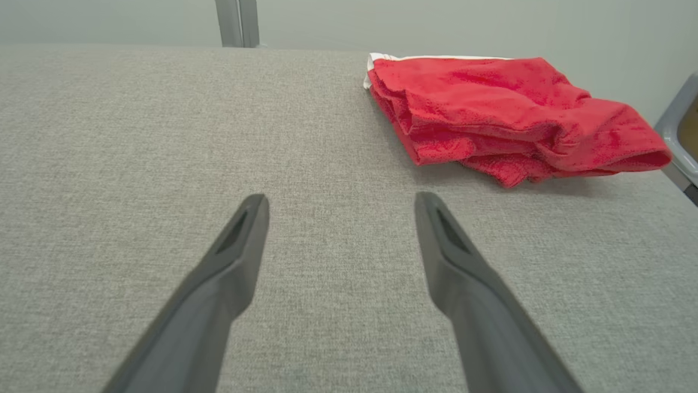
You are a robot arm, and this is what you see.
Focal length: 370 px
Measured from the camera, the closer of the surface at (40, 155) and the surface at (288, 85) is the surface at (40, 155).
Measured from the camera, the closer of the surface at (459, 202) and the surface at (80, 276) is the surface at (80, 276).
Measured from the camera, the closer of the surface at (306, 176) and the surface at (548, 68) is the surface at (306, 176).
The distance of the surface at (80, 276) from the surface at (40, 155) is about 10.5 cm.
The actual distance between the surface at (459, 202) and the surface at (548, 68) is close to 14.1 cm.
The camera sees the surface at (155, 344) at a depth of 6.4 cm.
